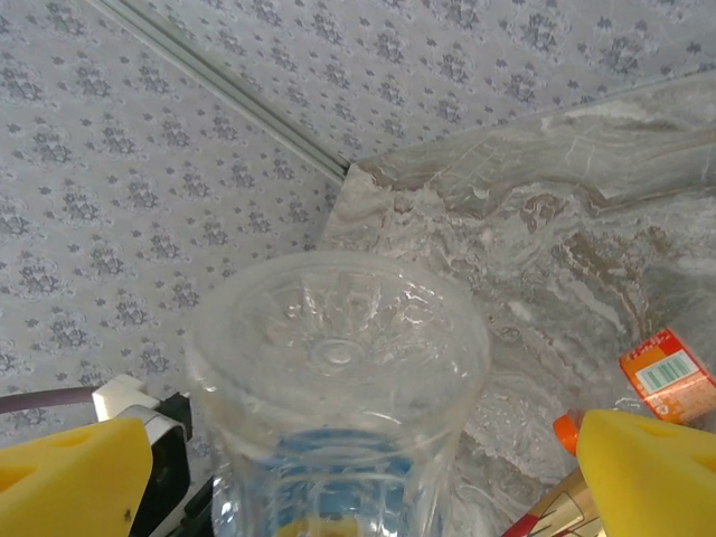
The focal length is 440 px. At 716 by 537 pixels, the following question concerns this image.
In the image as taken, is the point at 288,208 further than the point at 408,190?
Yes

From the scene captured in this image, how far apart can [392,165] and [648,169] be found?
0.404 metres

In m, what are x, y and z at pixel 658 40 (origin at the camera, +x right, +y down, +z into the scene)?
(0.292, -0.223, 0.423)

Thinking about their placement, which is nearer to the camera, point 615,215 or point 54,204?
point 615,215

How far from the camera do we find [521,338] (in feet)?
1.426

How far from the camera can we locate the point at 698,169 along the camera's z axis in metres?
0.381

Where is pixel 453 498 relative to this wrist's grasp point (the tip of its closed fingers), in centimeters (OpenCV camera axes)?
(8.9, 18.3, 32.0)

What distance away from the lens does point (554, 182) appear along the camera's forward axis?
48.6 centimetres

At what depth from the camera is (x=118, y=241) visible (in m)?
0.663

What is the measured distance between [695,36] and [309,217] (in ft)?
2.093

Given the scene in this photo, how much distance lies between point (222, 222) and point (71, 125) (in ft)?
0.843

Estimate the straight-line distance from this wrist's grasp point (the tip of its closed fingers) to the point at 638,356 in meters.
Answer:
0.288

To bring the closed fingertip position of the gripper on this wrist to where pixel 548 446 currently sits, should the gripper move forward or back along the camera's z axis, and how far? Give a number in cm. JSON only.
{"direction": "forward", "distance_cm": 27.9}

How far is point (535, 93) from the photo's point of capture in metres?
0.541

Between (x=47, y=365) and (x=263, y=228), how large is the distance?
15.47 inches

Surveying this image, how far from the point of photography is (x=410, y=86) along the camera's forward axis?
612 mm

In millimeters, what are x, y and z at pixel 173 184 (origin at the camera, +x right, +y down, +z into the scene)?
(-304, -139, 713)

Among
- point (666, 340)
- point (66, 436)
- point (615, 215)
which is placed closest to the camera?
point (66, 436)

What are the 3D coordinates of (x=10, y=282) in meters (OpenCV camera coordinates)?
(-0.469, 0.018, 0.582)

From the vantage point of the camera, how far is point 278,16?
57.7 centimetres

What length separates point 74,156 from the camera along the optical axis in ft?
2.049

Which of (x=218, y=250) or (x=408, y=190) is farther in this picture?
(x=218, y=250)

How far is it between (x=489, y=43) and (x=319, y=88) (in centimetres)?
29.2

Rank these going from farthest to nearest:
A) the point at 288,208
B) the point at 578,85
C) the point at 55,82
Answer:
1. the point at 288,208
2. the point at 55,82
3. the point at 578,85

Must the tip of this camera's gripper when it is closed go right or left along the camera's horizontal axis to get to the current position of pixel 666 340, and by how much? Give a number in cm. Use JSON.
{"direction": "right", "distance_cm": 20.8}

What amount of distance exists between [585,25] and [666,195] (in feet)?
0.623

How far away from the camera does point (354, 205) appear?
0.778 m
